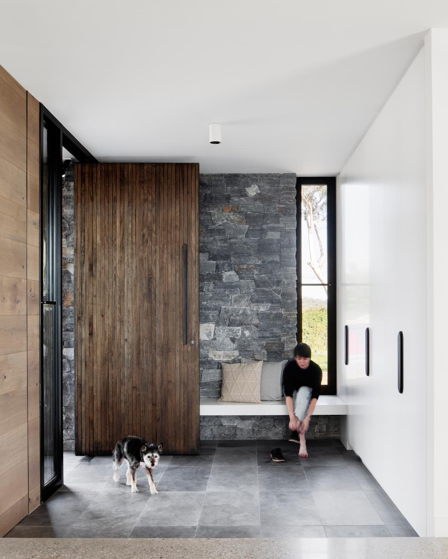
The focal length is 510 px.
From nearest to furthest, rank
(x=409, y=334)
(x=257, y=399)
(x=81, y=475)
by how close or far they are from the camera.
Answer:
(x=409, y=334) → (x=81, y=475) → (x=257, y=399)

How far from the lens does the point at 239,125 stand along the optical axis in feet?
12.8

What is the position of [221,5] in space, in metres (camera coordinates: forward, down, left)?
(2.30, -1.24, 0.01)

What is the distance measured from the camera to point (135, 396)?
15.3ft

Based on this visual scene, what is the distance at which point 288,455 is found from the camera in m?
4.64

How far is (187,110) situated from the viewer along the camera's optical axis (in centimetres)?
360

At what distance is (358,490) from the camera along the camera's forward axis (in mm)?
3713

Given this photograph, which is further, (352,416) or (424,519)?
(352,416)

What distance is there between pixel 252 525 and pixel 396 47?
9.28 ft

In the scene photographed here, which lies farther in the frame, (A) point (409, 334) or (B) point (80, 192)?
(B) point (80, 192)

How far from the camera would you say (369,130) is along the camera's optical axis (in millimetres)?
3926

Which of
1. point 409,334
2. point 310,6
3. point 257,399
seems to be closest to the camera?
point 310,6

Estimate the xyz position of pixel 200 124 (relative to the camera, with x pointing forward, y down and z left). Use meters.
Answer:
(3.89, -1.18, 0.18)

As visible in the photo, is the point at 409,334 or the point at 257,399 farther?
the point at 257,399

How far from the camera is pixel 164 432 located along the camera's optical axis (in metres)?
4.65

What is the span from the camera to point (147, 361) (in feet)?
15.4

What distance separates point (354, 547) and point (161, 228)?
3725 mm

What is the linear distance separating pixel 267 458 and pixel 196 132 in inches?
113

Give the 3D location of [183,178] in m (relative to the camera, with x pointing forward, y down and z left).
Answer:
(4.75, -0.94, 0.38)

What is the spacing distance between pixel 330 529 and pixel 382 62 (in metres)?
2.71

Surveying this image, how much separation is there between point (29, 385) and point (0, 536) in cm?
84

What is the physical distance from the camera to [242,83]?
3.16 metres

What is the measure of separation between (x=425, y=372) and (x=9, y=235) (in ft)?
7.87
